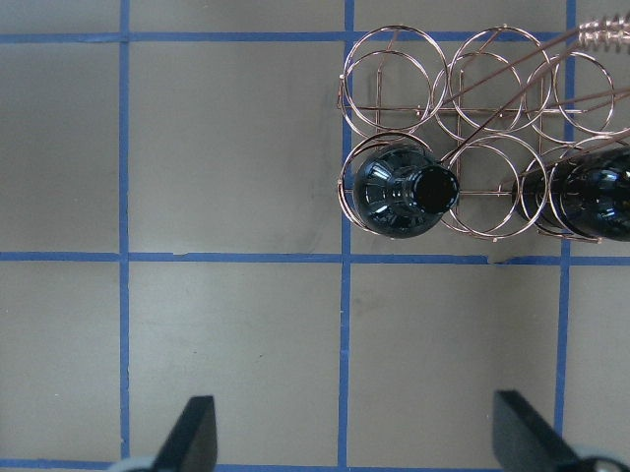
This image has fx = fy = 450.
The camera depth at the point at (99, 338) is 0.507 meters.
The photo places the point at (175, 77) at a depth of 0.492 meters.
Between the point at (322, 72) and the point at (107, 221), the distance is 0.286 meters.
The distance between the lens and the point at (322, 72) is 0.489 meters.
